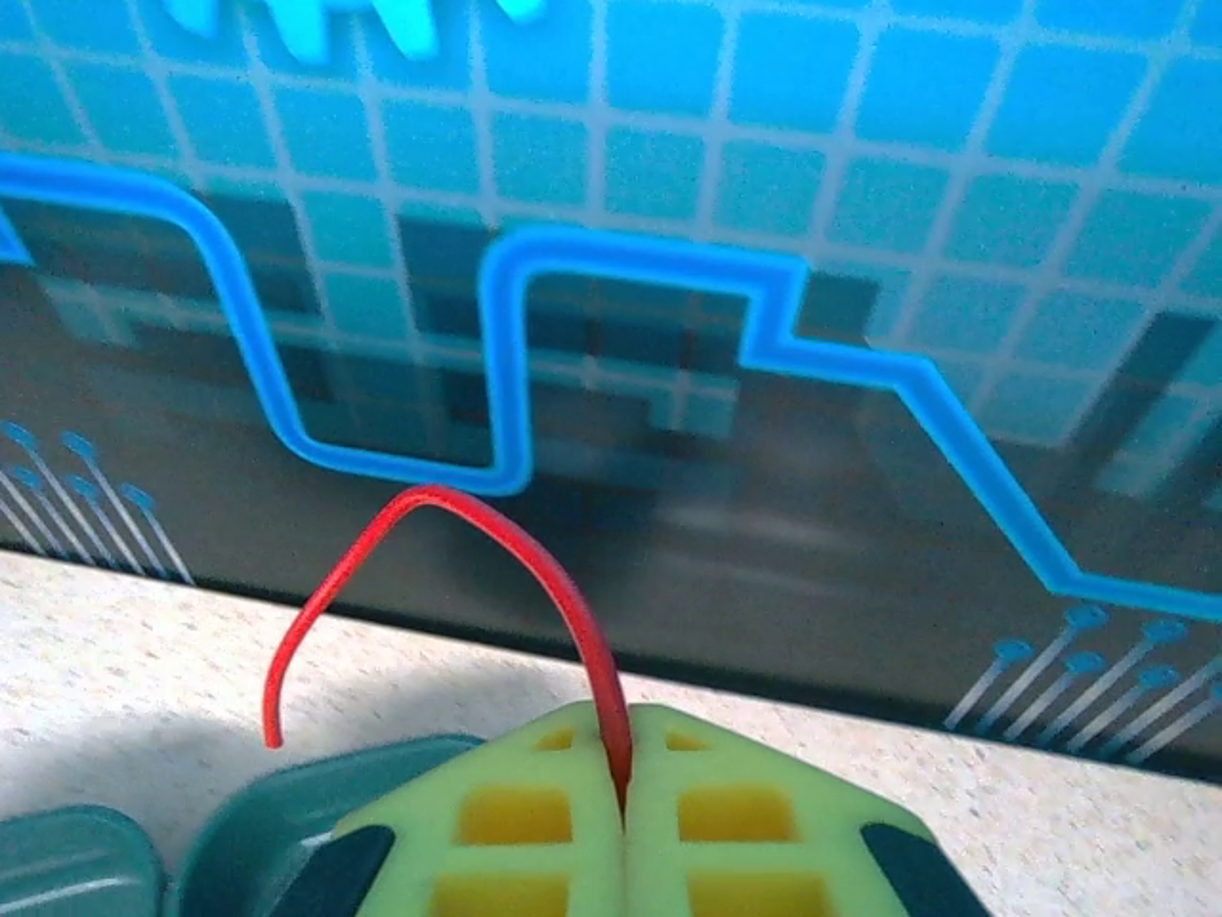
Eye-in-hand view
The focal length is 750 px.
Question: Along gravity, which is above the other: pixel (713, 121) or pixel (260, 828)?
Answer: Pixel (713, 121).

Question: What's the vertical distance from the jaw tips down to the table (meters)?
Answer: ~0.342 m.

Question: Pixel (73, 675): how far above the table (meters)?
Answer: ~0.000 m.

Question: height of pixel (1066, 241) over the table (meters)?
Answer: ~0.313 m.

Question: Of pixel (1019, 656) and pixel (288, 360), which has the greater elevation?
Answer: Pixel (288, 360).

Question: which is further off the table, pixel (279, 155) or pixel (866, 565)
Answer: Pixel (279, 155).

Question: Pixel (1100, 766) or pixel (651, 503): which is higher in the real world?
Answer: Pixel (651, 503).

